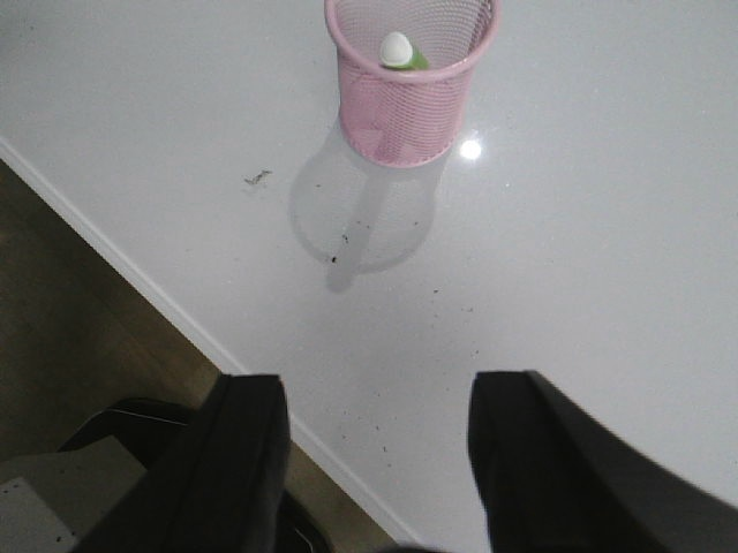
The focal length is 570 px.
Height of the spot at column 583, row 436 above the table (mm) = 239
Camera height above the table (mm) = 331
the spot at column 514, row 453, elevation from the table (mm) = 237
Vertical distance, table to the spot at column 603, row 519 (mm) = 250
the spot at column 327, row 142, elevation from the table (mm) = 0
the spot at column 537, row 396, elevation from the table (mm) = 226
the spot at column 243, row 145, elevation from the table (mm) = 0
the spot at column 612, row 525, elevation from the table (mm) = 252
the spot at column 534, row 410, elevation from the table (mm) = 229
